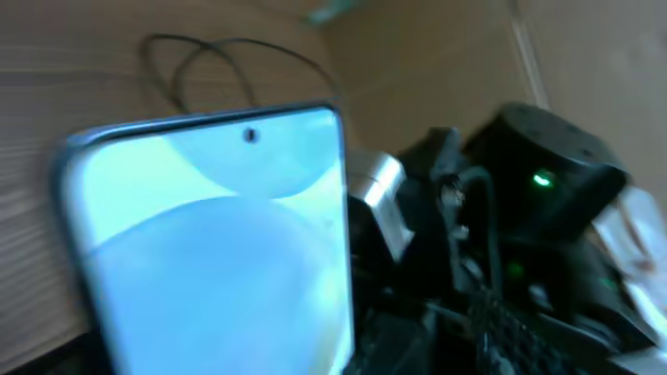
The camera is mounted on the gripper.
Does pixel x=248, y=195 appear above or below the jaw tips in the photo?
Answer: Above
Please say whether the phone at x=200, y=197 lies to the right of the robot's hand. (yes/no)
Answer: No
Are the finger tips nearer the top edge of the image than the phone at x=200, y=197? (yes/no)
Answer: No
